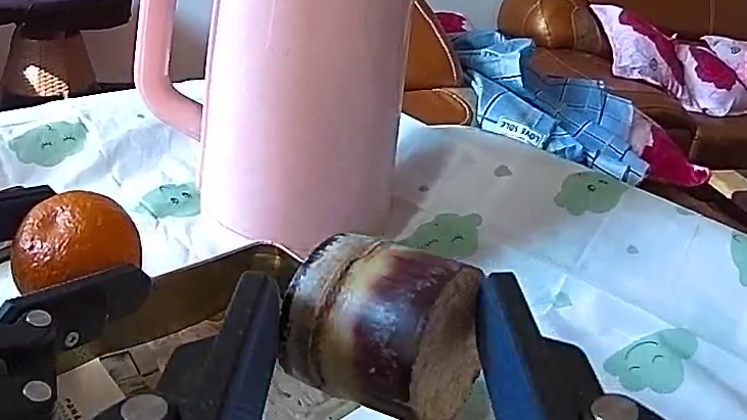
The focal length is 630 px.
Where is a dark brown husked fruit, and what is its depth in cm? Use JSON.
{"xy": [379, 320], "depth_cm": 10.7}
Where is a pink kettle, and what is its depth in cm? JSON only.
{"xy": [294, 127], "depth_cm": 37.9}
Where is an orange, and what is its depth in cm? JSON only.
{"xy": [79, 233], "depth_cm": 18.1}
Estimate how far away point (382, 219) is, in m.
0.439
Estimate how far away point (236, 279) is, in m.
0.336
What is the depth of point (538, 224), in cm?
43.1
